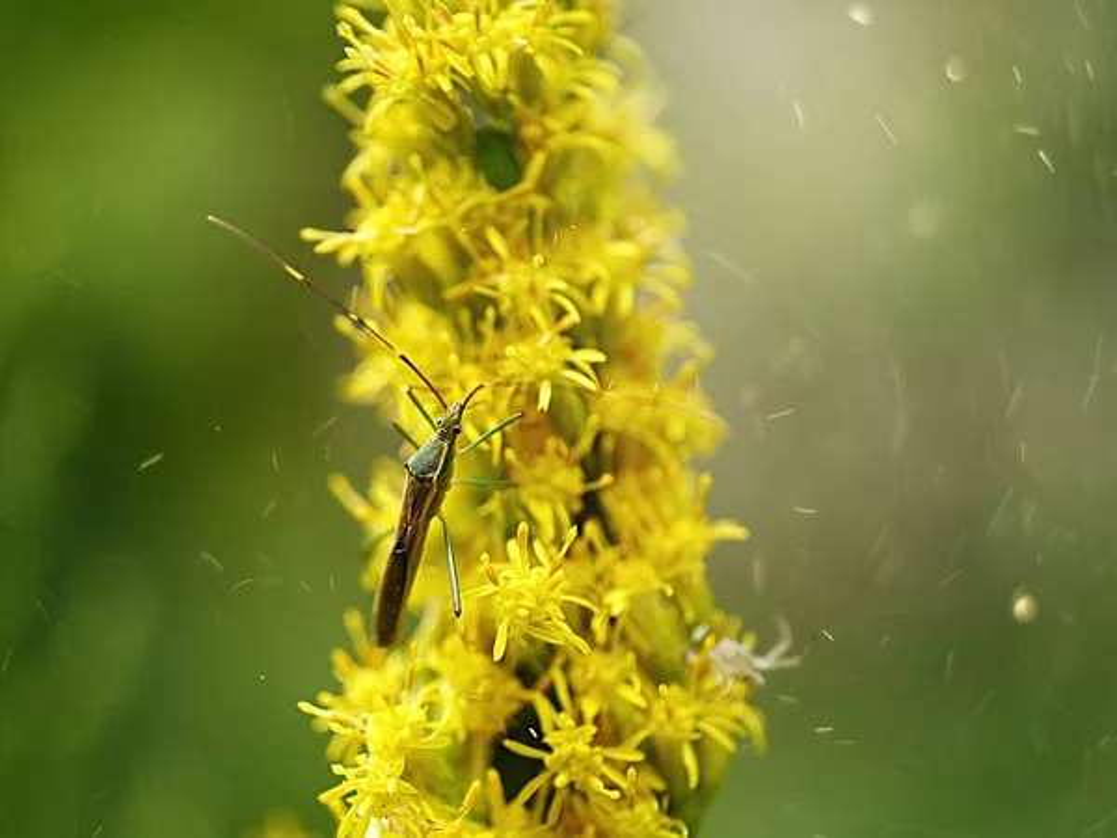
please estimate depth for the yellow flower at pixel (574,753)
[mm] 117 mm
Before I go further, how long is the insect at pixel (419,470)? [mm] 27 mm
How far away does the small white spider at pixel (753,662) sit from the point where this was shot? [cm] 12.6 cm
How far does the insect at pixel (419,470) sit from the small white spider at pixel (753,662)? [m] 0.024 m
